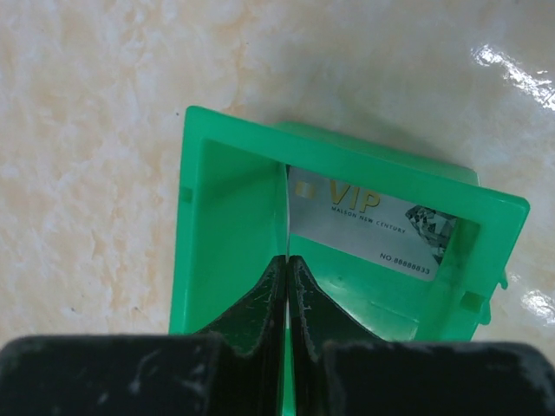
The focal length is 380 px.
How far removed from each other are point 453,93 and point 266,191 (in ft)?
0.339

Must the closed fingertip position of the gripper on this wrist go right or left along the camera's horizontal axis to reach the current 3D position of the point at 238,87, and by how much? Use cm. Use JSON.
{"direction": "left", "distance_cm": 2.6}

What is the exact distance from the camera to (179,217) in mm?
158

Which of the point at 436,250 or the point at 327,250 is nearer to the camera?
the point at 436,250

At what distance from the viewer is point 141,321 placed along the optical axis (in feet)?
1.030

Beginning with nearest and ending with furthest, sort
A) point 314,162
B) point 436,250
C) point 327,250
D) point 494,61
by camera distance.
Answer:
1. point 314,162
2. point 494,61
3. point 436,250
4. point 327,250

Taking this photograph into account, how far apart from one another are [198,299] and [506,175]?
6.10 inches

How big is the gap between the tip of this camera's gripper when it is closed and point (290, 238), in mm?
73

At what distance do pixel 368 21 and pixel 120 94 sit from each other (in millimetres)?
170

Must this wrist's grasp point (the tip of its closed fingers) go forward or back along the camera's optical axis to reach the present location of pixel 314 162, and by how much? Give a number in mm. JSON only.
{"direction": "back", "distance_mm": 24}

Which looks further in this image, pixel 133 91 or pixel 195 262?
pixel 133 91

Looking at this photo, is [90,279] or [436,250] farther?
[90,279]

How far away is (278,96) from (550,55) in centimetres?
12.8

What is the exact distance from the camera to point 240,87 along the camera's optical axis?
0.216m

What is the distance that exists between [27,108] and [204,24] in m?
0.178

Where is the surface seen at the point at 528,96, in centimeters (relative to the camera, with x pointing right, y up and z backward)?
(11.0, 4.9, -15.7)

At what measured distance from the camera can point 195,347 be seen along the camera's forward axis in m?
0.033

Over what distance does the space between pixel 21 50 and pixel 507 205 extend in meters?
0.336

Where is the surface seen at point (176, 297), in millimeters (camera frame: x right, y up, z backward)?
(-46, -41, -173)

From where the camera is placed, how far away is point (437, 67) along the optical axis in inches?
6.68

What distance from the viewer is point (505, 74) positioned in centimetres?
15.9

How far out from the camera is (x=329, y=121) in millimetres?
199

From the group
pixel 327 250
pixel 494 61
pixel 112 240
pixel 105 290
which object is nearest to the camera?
pixel 494 61

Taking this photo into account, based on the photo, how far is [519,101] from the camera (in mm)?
159

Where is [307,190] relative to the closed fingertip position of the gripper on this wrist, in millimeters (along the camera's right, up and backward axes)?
(12, 31, -57)

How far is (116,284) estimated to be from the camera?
1.034 feet

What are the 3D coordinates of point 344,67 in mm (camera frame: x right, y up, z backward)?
(34, 71, -188)
